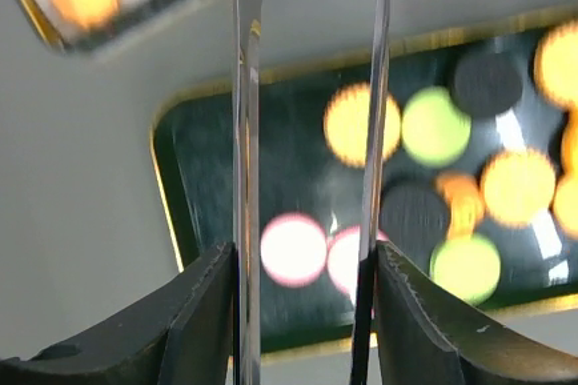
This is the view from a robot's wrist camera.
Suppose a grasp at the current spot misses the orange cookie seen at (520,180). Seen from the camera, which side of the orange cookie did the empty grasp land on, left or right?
Left
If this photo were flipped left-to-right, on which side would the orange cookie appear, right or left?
Left
